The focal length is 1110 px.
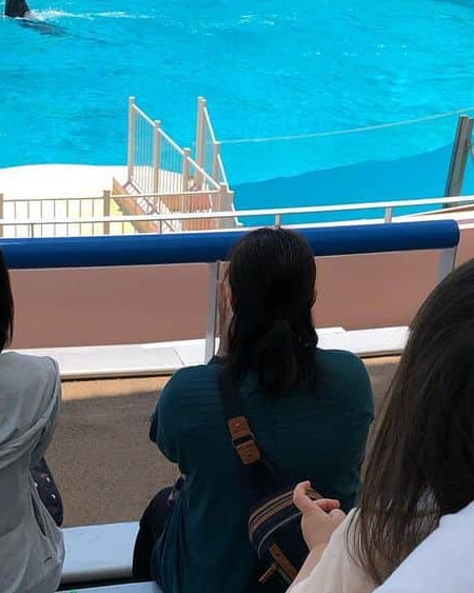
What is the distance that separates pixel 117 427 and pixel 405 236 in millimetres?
964

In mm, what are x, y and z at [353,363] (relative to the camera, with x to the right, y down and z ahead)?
(211, 123, 2017)

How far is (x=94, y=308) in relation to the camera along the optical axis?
4.06 m

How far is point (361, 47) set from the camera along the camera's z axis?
15214 millimetres

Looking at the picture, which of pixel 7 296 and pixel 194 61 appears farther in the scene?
pixel 194 61

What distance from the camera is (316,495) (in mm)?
1822

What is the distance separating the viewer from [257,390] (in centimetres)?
191

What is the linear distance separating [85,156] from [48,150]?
1.26 feet

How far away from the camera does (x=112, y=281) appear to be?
4050 millimetres

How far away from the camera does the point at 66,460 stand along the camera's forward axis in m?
2.97

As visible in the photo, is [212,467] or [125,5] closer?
[212,467]

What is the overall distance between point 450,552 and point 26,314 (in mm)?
3421

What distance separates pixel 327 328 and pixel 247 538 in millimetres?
2313

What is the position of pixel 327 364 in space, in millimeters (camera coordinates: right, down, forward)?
(160, 123, 1978)

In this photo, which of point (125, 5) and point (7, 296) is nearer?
point (7, 296)

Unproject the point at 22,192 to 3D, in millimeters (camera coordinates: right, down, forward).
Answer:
(-1700, -824, 8873)

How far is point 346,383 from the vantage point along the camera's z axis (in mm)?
1964

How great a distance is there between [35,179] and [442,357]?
8.65m

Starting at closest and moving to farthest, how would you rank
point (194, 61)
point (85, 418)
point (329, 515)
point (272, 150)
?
1. point (329, 515)
2. point (85, 418)
3. point (272, 150)
4. point (194, 61)

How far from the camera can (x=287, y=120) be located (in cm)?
1261

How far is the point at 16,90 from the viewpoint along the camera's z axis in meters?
12.9

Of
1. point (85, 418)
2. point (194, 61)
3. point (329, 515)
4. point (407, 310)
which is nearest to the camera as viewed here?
point (329, 515)

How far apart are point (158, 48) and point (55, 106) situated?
8.56 ft
